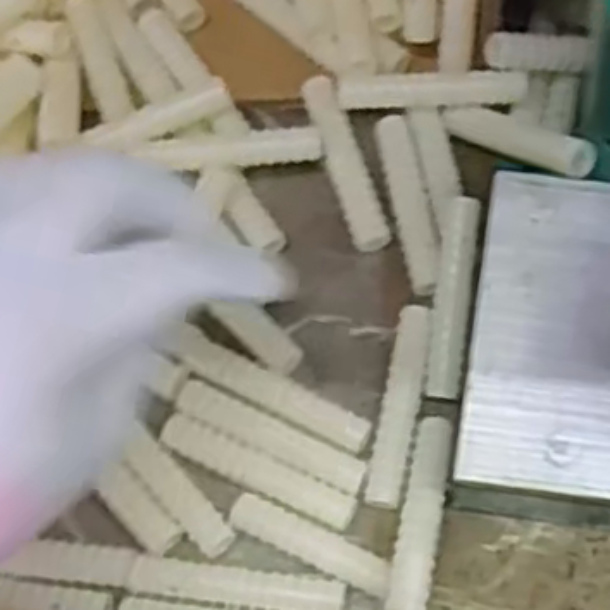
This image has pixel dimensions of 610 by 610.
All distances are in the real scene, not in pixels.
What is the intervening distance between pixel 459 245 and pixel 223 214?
0.10m

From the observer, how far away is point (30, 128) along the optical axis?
1.559 feet

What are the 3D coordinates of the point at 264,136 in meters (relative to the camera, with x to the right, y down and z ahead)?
(-0.016, -0.071, 0.480)

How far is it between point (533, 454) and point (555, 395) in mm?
23

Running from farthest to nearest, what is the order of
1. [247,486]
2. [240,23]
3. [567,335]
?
1. [240,23]
2. [247,486]
3. [567,335]

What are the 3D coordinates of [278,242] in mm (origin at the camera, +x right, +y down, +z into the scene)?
(-10, -26, 467)

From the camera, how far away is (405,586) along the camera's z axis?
390 millimetres

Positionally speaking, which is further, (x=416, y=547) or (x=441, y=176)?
(x=441, y=176)

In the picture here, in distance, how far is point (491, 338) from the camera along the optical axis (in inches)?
15.63

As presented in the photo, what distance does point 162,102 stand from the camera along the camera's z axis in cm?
48.1

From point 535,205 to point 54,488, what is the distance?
0.657 ft

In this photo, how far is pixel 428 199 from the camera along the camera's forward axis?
1.520 ft

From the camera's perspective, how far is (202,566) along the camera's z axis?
0.42 m

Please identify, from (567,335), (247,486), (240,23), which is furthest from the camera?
(240,23)

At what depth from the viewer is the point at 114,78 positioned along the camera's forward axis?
498 mm

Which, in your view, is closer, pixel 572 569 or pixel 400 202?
pixel 572 569

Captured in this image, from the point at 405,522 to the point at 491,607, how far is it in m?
0.05

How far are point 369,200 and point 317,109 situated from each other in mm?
47

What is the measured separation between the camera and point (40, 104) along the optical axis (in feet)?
1.55

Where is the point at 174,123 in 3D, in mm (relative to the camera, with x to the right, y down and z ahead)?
(-53, -76, 478)

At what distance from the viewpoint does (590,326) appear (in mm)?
392

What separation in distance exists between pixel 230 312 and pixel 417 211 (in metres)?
0.09
